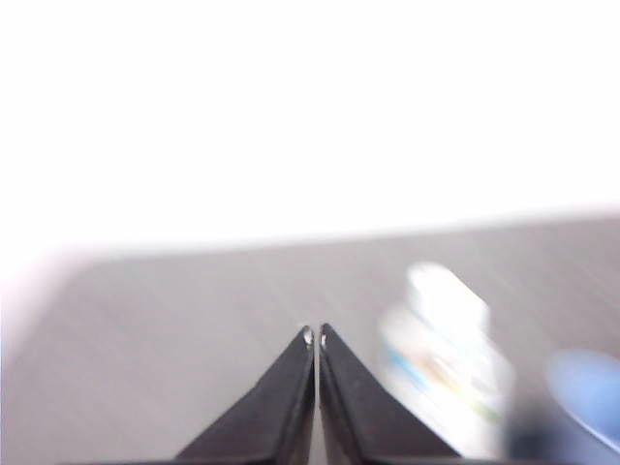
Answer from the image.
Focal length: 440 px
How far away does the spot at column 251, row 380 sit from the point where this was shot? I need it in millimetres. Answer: 442 millimetres
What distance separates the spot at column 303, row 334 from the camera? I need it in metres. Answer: 0.114 metres
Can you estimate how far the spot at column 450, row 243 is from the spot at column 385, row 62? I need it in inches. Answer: 12.0 inches
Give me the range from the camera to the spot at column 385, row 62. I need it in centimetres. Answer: 62.9 centimetres
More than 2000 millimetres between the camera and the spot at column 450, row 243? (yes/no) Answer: no
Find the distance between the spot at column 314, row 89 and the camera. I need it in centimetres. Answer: 63.8 centimetres
